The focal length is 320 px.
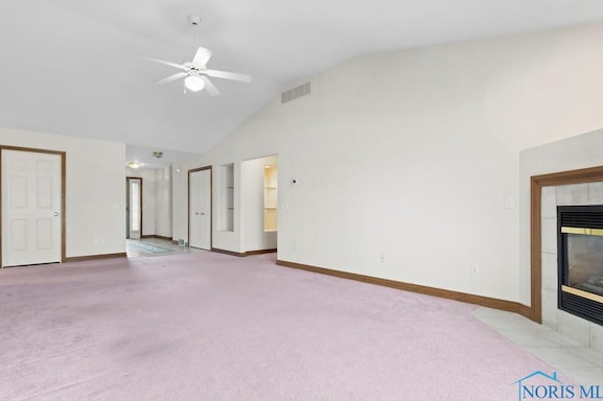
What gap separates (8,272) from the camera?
16.7 feet

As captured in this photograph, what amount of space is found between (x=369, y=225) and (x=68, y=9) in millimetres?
4459

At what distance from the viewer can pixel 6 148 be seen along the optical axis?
5.44 meters

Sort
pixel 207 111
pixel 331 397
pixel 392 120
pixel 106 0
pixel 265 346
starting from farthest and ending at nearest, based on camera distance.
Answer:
1. pixel 207 111
2. pixel 392 120
3. pixel 106 0
4. pixel 265 346
5. pixel 331 397

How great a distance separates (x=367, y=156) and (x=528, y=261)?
7.46 ft

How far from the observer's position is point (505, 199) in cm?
338

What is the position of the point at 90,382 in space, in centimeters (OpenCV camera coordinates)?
(-127, 109, 189)

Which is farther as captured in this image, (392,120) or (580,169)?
(392,120)

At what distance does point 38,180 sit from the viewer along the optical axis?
579 cm

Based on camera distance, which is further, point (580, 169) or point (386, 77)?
point (386, 77)

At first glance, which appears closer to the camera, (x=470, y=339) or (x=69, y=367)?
(x=69, y=367)

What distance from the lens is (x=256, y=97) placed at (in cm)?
607

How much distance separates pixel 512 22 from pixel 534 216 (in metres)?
1.89

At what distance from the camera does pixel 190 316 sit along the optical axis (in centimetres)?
304

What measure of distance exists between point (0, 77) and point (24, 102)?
63 cm

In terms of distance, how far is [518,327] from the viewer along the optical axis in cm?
288

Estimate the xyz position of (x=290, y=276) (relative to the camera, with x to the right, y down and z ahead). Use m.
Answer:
(-0.18, 1.18, 4.98)

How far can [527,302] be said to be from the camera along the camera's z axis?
317 centimetres

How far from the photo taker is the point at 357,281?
465 centimetres

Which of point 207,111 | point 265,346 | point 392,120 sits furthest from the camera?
point 207,111

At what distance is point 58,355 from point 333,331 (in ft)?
6.77

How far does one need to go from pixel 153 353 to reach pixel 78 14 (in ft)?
12.3

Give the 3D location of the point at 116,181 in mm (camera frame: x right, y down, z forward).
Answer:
(-3924, -410, 6666)
